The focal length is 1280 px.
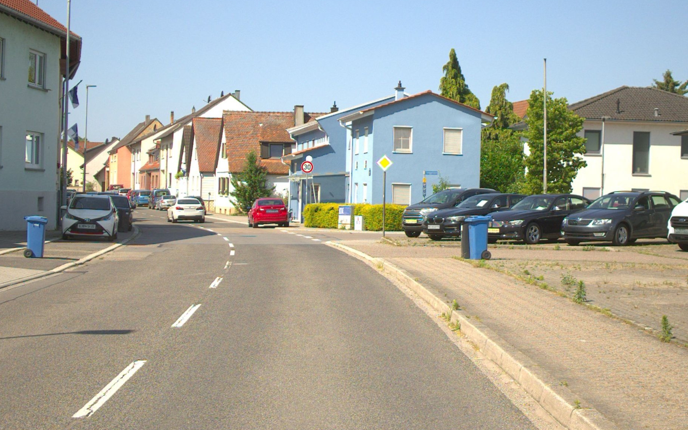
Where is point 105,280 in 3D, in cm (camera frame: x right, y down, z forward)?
(-425, 116, 2277)

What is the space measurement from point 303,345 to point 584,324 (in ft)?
10.2

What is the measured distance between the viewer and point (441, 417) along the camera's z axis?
8680 millimetres

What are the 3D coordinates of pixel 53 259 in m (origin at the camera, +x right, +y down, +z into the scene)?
(-6.32, 0.97, 27.77)

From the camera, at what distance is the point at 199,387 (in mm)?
10035

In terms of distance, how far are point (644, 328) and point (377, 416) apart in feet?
17.2

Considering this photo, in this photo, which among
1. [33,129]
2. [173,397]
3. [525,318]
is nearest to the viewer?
[173,397]

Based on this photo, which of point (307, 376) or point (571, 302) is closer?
point (307, 376)

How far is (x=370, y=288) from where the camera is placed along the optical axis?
20.4m

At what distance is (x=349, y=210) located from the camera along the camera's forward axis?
5948cm

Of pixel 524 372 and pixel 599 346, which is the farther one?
pixel 599 346

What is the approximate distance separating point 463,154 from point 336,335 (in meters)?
49.7

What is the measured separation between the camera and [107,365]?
11.3 m

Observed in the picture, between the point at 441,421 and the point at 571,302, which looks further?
the point at 571,302

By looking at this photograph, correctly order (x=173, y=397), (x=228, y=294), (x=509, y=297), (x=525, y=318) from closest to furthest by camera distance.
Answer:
(x=173, y=397) < (x=525, y=318) < (x=509, y=297) < (x=228, y=294)

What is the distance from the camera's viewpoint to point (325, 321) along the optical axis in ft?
50.1

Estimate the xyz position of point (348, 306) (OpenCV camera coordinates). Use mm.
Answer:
(65, 1210, 17068)

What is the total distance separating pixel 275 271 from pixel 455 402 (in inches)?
624

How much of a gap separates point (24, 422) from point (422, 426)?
263cm

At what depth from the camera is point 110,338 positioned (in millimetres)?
13334

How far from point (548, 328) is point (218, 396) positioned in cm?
483

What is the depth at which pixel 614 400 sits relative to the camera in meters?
8.71

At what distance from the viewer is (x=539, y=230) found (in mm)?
35733
